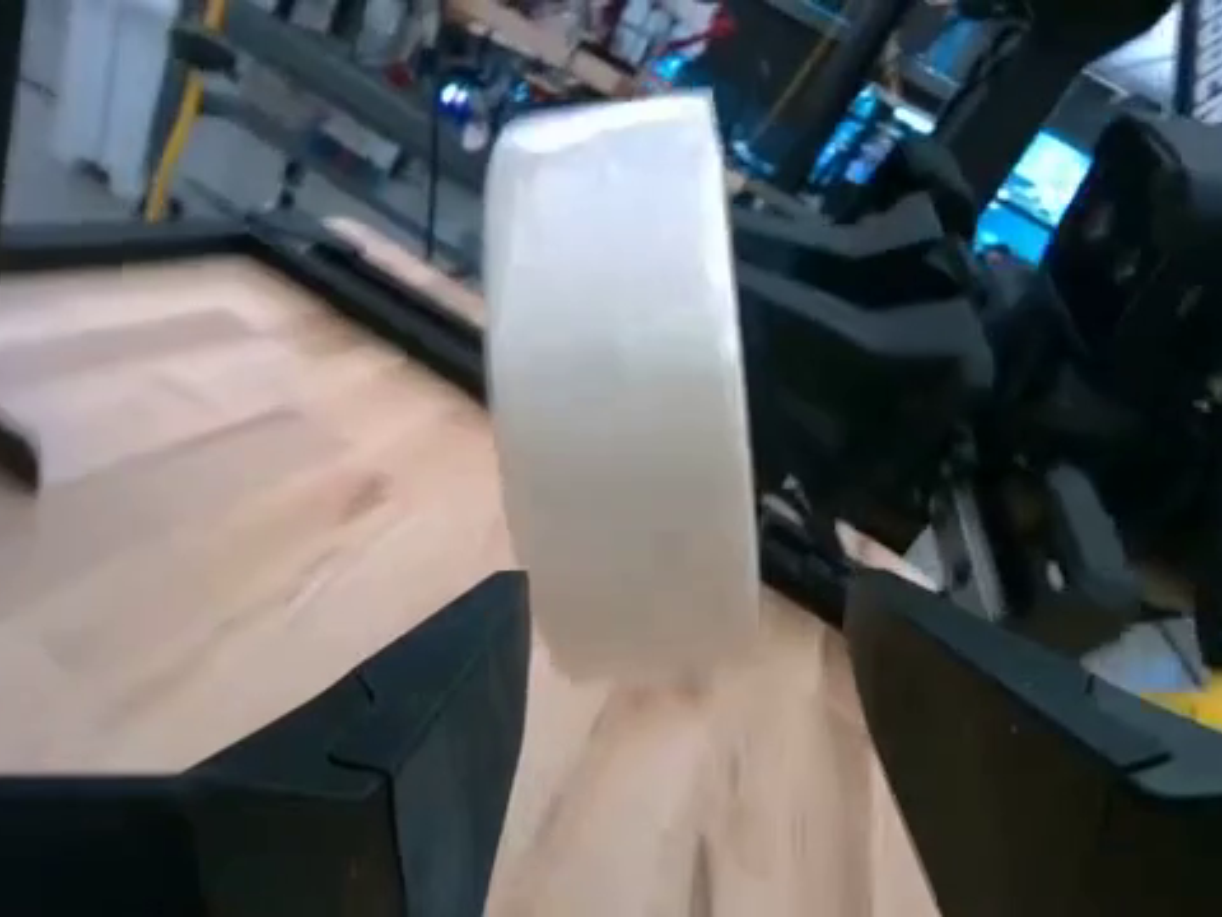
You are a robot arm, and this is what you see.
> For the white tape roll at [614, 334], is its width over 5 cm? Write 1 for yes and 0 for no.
0
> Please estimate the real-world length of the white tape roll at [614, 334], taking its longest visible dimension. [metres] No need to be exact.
0.09 m.
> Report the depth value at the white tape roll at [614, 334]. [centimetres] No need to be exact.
12 cm.
